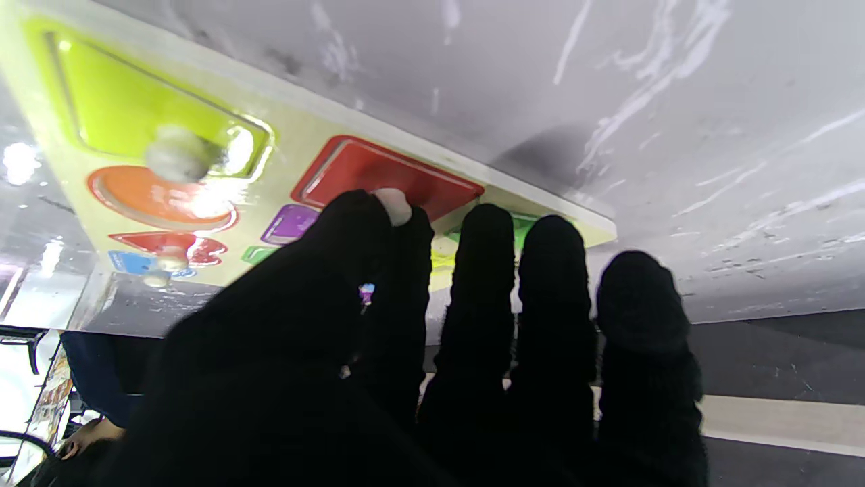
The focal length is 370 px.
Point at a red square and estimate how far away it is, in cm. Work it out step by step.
Position in the image: (355, 164)
Edges: (308, 168), (483, 189)
Size in the image = sqrt((483 - 308)^2 + (189 - 168)^2) = 176 px
Real size: about 5.3 cm
Depth = focal length * real size / size in the image = 370 * 5.3 / 176 = 11.1 cm
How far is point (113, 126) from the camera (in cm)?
9.1
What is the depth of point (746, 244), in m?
0.170
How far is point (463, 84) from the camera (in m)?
0.082
